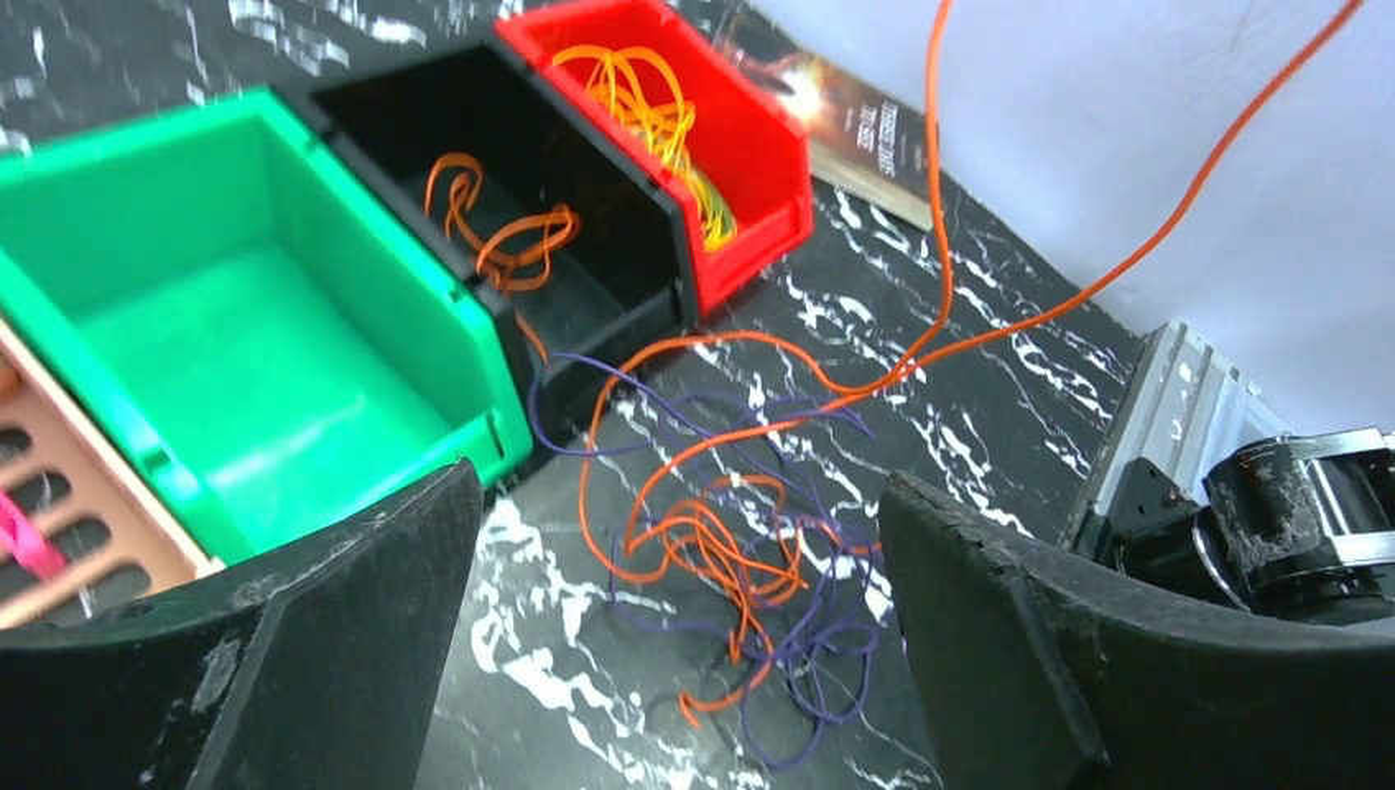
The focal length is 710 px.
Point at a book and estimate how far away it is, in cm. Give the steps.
Location: (864, 130)
Opposite edges: (712, 45), (927, 183)
Apparent size = √((927 - 712)² + (183 - 45)²) = 255 px
True size ≈ 20.1 cm
Depth = focal length · true size / apparent size = 710 · 20.1 / 255 = 56.0 cm
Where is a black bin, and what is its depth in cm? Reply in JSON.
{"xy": [463, 99], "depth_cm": 37.5}
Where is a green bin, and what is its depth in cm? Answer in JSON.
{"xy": [268, 344], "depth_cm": 31.7}
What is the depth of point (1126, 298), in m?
0.624
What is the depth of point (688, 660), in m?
0.321
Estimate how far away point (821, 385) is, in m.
0.434
